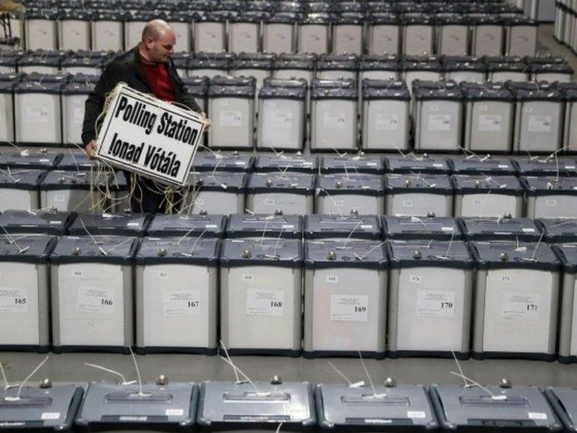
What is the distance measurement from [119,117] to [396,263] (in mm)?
2758

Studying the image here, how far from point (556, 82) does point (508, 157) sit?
1.62 metres

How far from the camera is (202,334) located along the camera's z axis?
7.73 metres

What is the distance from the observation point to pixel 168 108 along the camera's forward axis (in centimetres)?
910

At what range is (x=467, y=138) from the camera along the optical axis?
15.2 metres

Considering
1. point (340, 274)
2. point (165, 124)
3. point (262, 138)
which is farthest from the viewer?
point (262, 138)

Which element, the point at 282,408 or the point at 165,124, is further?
the point at 165,124

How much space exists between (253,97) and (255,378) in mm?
7907

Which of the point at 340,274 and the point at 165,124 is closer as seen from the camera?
the point at 340,274

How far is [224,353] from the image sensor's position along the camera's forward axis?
7810 mm

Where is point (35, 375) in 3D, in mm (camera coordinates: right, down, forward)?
(-1691, 1060, 7507)

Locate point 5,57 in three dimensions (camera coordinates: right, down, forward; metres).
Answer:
(-4.35, -2.44, 17.26)

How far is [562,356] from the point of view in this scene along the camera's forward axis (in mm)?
7801

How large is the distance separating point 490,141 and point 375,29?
258 inches

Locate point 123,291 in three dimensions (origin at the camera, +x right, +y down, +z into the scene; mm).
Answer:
(-1129, 512, 7666)

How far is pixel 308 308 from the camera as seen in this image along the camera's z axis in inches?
302

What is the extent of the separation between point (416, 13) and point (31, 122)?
33.0 feet

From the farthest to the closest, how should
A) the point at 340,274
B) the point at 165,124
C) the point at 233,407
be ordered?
the point at 165,124 > the point at 340,274 > the point at 233,407

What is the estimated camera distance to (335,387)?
18.6ft

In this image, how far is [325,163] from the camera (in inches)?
427

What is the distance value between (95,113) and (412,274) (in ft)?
10.8

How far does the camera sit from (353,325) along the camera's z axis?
7690mm

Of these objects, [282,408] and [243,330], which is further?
[243,330]
